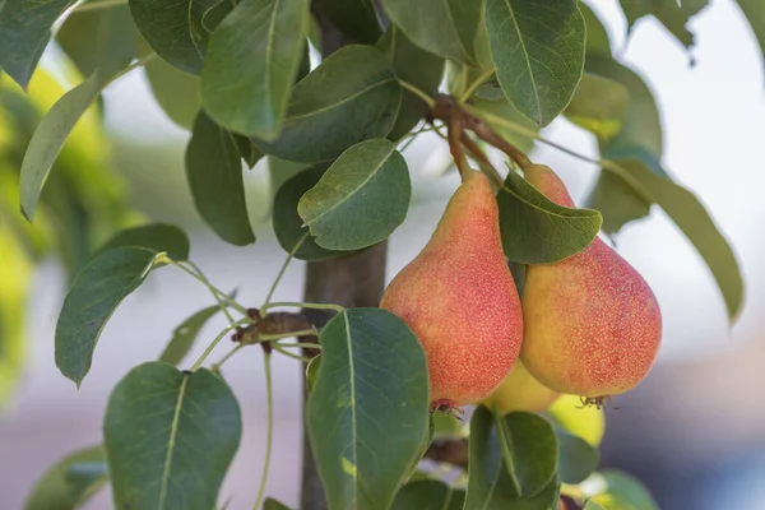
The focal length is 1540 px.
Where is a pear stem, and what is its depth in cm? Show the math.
Location: (499, 142)
Edges: (468, 117), (531, 165)
Apparent span = √((531 - 468)² + (165 - 117)²) = 79 px
True span ≈ 3.2 cm
Depth = focal length · true span / apparent span = 1540 · 3.2 / 79 = 62.4 cm
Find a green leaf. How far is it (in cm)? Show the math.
Location: (629, 138)
Edges: (617, 231), (629, 69)
Apparent span = √((629 - 617)² + (231 - 69)²) = 162 px
True span ≈ 7.5 cm
Depth = focal length · true span / apparent span = 1540 · 7.5 / 162 = 71.3 cm
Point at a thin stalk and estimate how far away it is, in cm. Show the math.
Location: (561, 148)
Edges: (464, 106), (652, 200)
Apparent span = √((652 - 464)² + (200 - 106)²) = 210 px
True span ≈ 9.6 cm
Depth = focal length · true span / apparent span = 1540 · 9.6 / 210 = 70.4 cm
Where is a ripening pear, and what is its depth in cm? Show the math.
Location: (462, 298)
Edges: (457, 406), (467, 174)
Apparent span = √((467 - 457)² + (406 - 174)²) = 232 px
True span ≈ 8.3 cm
Depth = focal length · true span / apparent span = 1540 · 8.3 / 232 = 55.1 cm
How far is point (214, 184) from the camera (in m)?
0.664
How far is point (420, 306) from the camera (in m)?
0.546
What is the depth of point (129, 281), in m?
0.581
